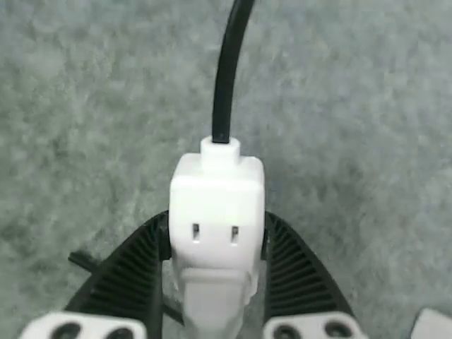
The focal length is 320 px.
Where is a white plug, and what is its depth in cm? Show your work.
Location: (214, 222)
Edges: (170, 236), (262, 239)
Apparent size = √((262 - 170)² + (239 - 236)²) = 92 px
Real size ≈ 3.3 cm
Distance from the camera = focal length × real size / apparent size = 320 × 3.3 / 92 = 11.5 cm
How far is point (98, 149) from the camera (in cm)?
13.4
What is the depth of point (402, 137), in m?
0.168
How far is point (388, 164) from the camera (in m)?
0.165
